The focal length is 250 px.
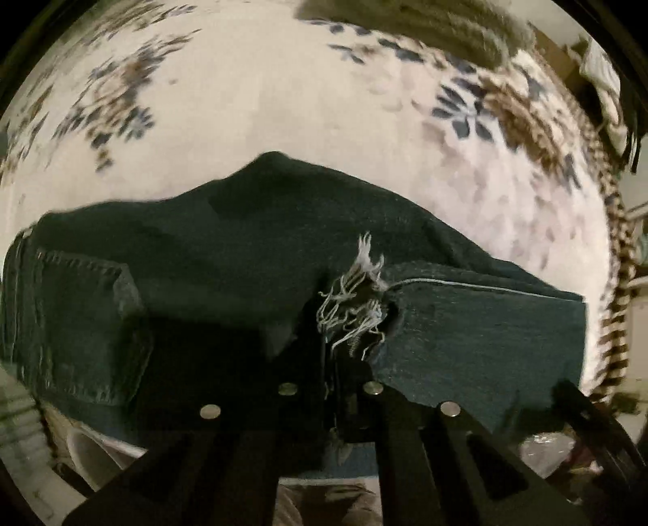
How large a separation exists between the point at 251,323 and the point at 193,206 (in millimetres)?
71

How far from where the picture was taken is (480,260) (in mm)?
143

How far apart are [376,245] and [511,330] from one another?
11.9cm

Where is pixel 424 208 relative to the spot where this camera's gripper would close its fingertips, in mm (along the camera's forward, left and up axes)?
(15, -63, 76)

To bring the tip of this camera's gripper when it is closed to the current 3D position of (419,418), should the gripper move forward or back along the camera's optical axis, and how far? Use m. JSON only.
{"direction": "back", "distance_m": 0.063}

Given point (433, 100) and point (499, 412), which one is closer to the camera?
point (499, 412)

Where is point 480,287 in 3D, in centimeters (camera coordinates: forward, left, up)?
(13.4, -9.8, -0.9)

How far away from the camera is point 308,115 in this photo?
14.2cm

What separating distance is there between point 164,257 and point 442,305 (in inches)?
6.22

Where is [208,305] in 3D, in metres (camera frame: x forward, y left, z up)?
(0.119, 0.061, -0.016)

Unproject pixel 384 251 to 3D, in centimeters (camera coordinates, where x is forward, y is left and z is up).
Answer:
(13.5, -3.2, 1.3)

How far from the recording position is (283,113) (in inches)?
5.52

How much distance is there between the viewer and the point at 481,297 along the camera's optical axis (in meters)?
0.134

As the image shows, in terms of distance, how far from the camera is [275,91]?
0.464ft

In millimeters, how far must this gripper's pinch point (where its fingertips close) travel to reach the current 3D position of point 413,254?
68

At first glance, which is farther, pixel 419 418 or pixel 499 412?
pixel 499 412

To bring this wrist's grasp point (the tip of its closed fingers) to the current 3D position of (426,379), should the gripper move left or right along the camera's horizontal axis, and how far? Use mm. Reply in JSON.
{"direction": "right", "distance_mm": 59}

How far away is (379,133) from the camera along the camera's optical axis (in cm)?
14.6

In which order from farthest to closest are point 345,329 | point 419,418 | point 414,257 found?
point 414,257 → point 345,329 → point 419,418

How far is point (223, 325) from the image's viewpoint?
0.119 m

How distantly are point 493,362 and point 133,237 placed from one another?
0.242 m

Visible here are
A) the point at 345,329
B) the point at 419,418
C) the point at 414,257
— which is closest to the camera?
the point at 419,418

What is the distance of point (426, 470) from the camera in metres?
0.045

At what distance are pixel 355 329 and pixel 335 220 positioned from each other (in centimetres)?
5.6

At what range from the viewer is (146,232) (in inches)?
4.37

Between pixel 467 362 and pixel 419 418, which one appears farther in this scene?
pixel 467 362
